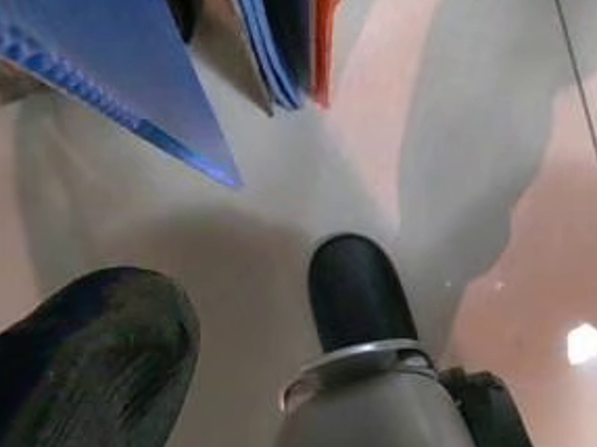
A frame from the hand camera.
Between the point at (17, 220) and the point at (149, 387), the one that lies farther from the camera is the point at (17, 220).
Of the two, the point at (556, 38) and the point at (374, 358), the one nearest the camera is the point at (374, 358).
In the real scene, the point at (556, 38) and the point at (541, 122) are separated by 2.4 in, point to point.
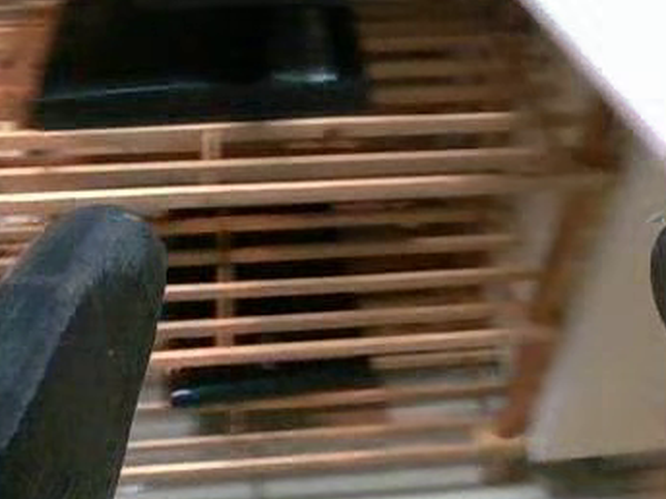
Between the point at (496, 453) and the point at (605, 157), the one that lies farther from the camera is the point at (496, 453).
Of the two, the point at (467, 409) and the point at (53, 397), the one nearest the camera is the point at (53, 397).
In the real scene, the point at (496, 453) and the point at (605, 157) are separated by 15.7 in, point to point.
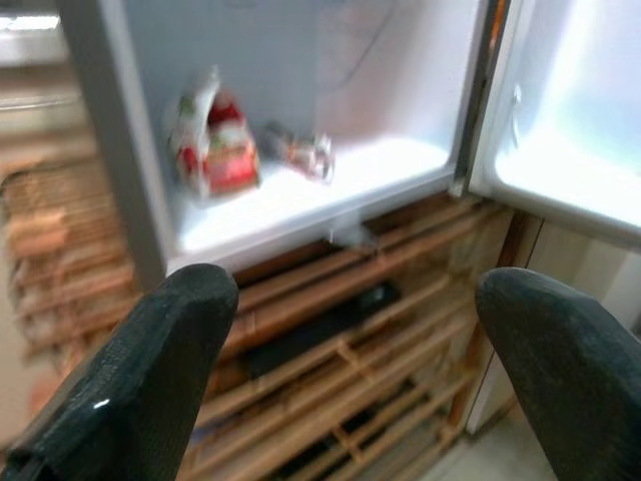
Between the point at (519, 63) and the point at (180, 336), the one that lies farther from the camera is the point at (519, 63).
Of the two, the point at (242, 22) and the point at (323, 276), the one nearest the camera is the point at (323, 276).
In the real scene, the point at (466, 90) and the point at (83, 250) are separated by 17.6 in, point to point.
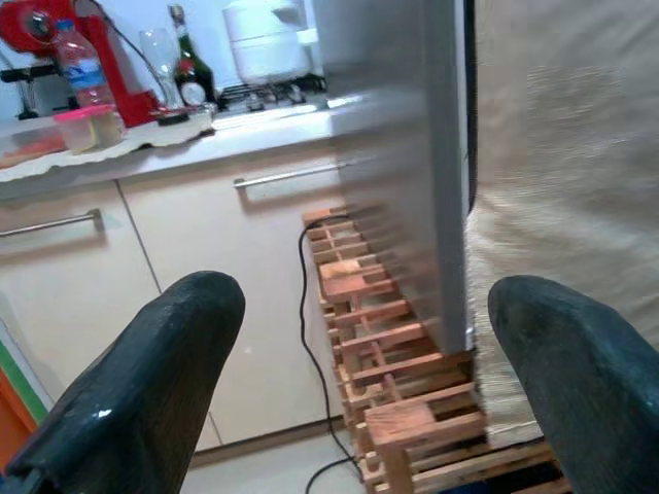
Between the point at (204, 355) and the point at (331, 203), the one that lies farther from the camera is the point at (331, 203).
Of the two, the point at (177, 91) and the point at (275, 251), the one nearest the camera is the point at (275, 251).
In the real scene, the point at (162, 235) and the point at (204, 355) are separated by 28.8 in, point to point.
